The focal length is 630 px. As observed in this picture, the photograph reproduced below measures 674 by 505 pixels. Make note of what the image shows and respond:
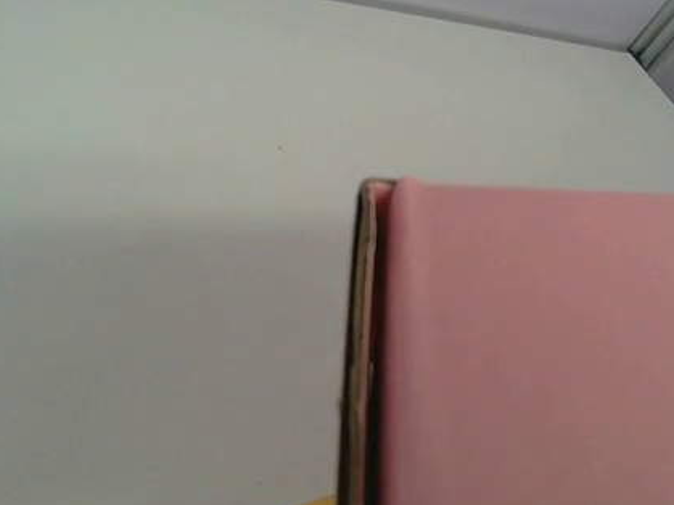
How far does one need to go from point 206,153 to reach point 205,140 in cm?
1.0

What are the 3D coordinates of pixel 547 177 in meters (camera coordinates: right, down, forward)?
(0.166, -0.058, 0.490)

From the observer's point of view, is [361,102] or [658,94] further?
[658,94]

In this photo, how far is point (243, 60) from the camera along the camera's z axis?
43.0cm

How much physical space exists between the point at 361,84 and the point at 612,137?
263 mm

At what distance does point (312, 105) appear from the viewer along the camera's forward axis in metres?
0.429

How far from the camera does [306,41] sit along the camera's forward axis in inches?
18.65

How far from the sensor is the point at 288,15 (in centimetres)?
48.5

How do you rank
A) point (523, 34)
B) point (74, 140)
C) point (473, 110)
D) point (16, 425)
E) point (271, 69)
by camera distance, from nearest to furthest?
point (16, 425) < point (74, 140) < point (271, 69) < point (473, 110) < point (523, 34)

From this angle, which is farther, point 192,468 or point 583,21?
point 583,21

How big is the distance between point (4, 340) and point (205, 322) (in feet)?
0.266

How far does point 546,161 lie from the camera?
19.81 inches

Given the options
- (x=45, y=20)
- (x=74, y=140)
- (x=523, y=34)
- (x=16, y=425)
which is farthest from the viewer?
(x=523, y=34)

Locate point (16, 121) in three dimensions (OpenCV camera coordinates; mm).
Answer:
(-158, -64, 325)

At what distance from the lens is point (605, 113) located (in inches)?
23.76

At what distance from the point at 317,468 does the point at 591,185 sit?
1.165ft

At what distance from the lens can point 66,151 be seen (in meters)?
0.325

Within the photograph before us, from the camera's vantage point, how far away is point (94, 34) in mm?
388

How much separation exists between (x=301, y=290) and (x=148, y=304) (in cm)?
7.7

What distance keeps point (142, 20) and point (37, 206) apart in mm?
171

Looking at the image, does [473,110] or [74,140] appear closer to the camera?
[74,140]

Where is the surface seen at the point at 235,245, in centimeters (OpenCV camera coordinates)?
(-5.1, -0.3, 32.9)

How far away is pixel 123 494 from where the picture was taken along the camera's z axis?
0.763 ft
